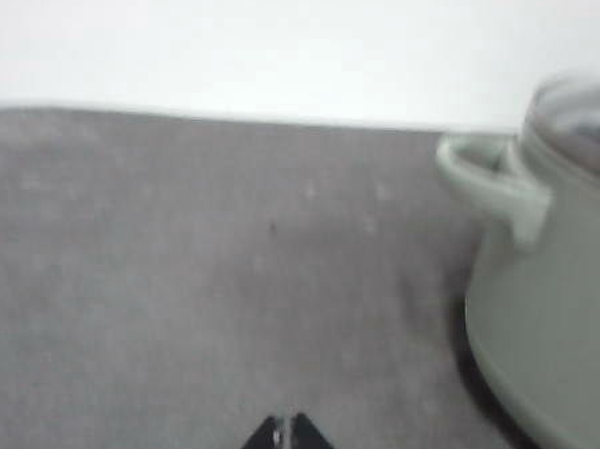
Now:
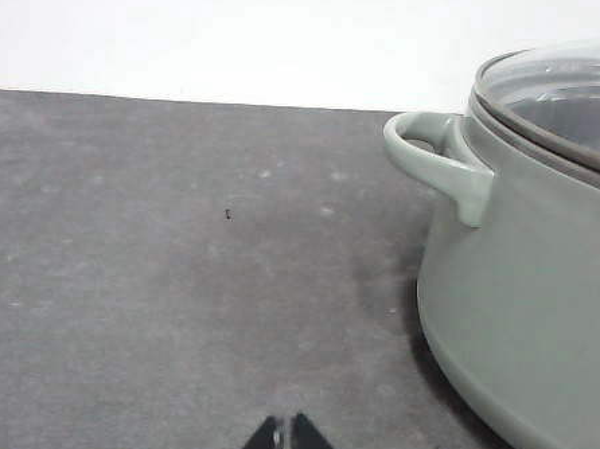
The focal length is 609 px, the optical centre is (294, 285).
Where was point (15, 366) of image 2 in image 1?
[66, 369]
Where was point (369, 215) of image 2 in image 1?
[413, 232]
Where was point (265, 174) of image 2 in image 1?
[310, 191]
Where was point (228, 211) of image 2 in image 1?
[273, 226]
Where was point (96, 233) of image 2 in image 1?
[145, 244]
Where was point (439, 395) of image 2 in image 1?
[485, 413]
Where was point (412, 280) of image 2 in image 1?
[458, 297]
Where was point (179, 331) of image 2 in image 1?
[224, 340]
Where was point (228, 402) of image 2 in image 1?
[271, 412]
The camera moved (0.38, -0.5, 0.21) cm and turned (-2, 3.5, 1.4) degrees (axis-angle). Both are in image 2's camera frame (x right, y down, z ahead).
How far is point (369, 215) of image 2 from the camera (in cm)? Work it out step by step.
In image 1: (413, 232)
Lens distortion: small
Corrected for the turn = (413, 232) rotated by (2, -3.5, -1.4) degrees = (374, 209)
Shift in y = 209 - 215 = -6 px, too small to triangulate
Depth: about 48.5 cm
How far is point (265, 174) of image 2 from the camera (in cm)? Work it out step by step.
In image 1: (310, 191)
Lens distortion: small
Corrected for the turn = (310, 191) rotated by (2, -3.5, -1.4) degrees = (270, 169)
Shift in x = 270 - 265 = 5 px, too small to triangulate
Depth: about 54.5 cm
